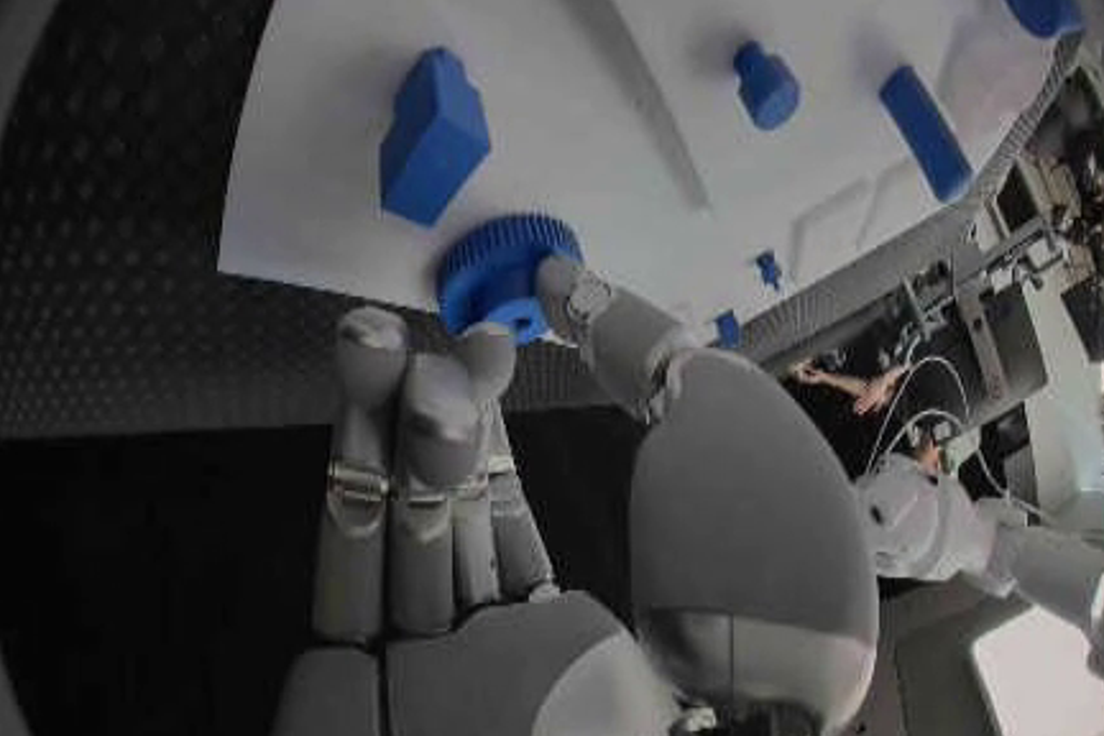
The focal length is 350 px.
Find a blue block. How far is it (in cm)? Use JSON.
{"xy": [435, 141], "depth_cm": 5.0}
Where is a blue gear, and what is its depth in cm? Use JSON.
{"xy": [486, 272], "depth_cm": 11.5}
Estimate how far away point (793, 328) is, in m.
0.481
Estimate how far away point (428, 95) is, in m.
0.050
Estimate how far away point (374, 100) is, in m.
0.062
